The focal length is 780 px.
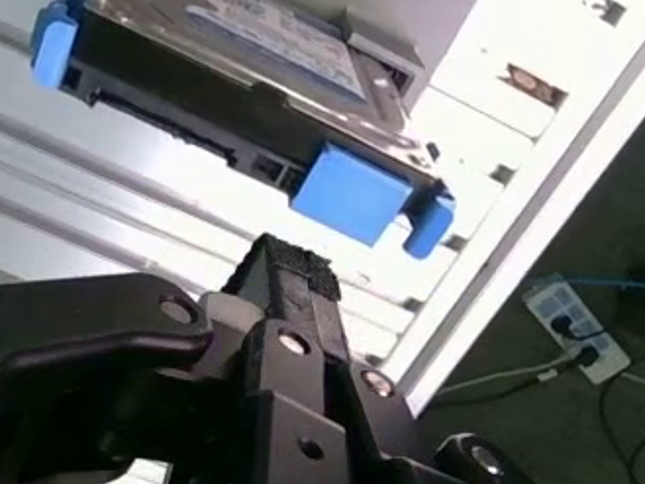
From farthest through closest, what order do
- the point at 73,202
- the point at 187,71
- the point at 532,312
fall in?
the point at 532,312
the point at 73,202
the point at 187,71

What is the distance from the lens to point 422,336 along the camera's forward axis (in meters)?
0.417

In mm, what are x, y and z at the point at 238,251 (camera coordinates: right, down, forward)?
(-43, 5, 390)

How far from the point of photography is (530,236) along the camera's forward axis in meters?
0.395

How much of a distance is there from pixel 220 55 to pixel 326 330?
3.54 inches

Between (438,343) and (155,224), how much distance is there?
0.163 metres

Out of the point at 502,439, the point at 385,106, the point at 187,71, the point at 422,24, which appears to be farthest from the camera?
the point at 502,439

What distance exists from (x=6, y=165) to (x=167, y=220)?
3.18 inches

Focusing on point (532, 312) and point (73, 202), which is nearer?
point (73, 202)

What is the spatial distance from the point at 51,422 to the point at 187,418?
19 millimetres

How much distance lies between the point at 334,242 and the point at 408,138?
16.7 centimetres

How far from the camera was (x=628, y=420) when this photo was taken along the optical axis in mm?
1484

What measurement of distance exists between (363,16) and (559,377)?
3.994ft

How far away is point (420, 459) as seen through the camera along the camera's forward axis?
0.116 meters

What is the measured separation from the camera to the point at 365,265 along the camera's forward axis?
1.307 ft

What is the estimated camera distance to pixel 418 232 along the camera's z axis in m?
0.209

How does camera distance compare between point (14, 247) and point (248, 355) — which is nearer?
point (248, 355)

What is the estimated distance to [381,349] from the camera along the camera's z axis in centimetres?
42.1

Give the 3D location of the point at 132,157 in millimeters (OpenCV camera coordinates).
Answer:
(-90, -40, 365)

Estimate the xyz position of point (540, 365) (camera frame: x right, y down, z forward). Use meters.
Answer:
(0.385, 0.223, 1.421)

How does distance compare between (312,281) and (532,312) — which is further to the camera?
(532,312)

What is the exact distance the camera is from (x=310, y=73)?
233 millimetres

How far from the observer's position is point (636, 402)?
4.806 ft
